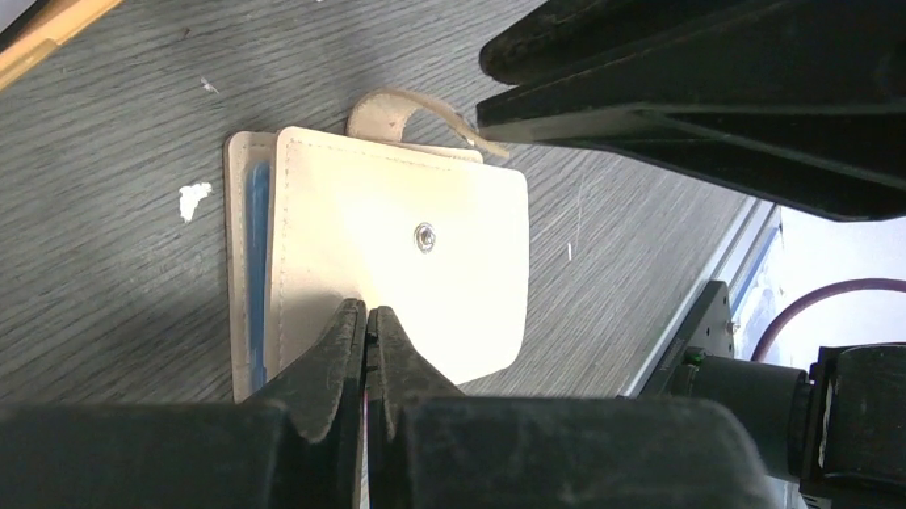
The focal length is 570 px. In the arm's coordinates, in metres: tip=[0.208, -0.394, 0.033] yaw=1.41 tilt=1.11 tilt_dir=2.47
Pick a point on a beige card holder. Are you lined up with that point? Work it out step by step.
Beige card holder: pixel (394, 257)
Where the gripper would land, going straight down: (322, 311)
Offset right in the image ≈ 0.014 m
Offset up in the image ≈ 0.015 m
Image right, in the arm's axes = (cos(yaw), sin(yaw)) = (cos(1.41), sin(1.41)) = (0.160, 0.987)
Image up, in the arm's axes = (-sin(yaw), cos(yaw)) = (-0.987, 0.160)
Move = offset right × image right + offset up × image up = 0.014 × (0.160, 0.987) + 0.015 × (-0.987, 0.160) = (-0.013, 0.016) m
New position = tip + move = (0.208, -0.394) + (-0.013, 0.016) = (0.195, -0.378) m
Distance to move = √((-0.013)² + 0.016²) = 0.021 m
Lined up (within 0.02 m)? 0.021 ≥ 0.02, so no
